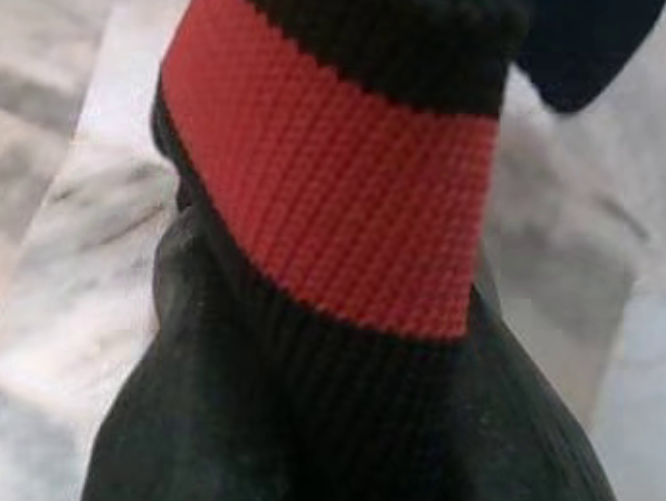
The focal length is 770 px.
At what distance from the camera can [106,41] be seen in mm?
978

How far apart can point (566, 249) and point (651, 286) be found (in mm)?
88

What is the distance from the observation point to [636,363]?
2.574 ft

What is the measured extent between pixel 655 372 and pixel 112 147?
0.632 meters

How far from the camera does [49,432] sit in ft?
2.468

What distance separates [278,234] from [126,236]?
2.700ft

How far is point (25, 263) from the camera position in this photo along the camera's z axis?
835mm

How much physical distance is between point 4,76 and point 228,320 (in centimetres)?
101.1

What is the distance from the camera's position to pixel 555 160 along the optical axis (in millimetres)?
888

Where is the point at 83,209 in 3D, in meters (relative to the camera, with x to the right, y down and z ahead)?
(-0.287, -0.047, 0.866)

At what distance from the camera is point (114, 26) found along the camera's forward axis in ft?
3.249

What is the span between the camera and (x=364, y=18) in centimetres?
6.1

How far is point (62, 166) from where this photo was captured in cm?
89.2

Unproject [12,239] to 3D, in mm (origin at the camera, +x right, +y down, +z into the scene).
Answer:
(-365, -11, 849)

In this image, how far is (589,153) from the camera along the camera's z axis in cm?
89.3

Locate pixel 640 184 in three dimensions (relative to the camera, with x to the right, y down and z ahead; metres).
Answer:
(0.332, -0.073, 0.875)

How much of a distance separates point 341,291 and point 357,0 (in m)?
0.023

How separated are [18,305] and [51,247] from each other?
0.244 ft
